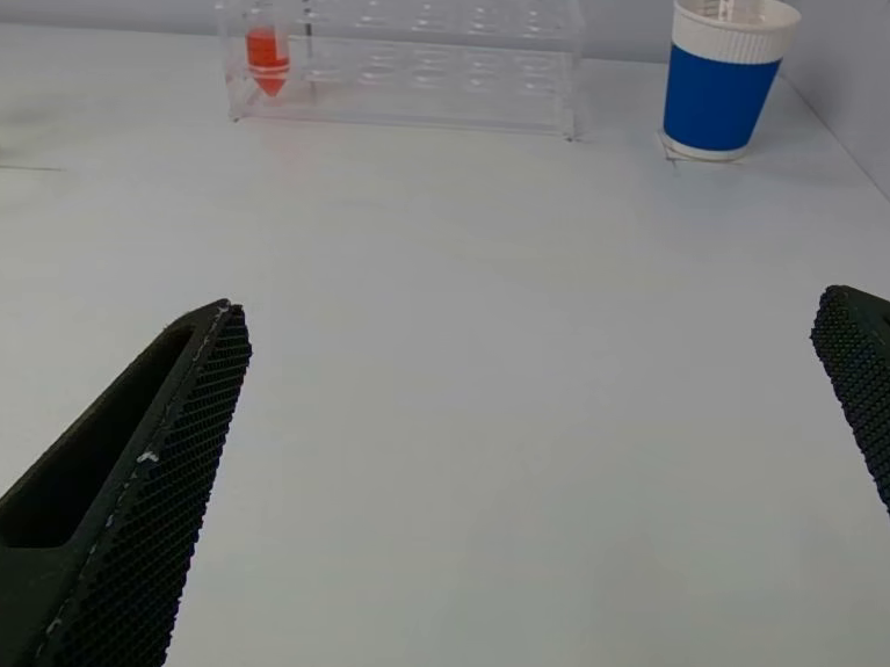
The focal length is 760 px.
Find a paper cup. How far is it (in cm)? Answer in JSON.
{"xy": [728, 52], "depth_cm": 45.0}
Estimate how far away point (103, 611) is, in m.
0.075
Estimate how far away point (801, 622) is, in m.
0.238
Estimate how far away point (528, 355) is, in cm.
33.5
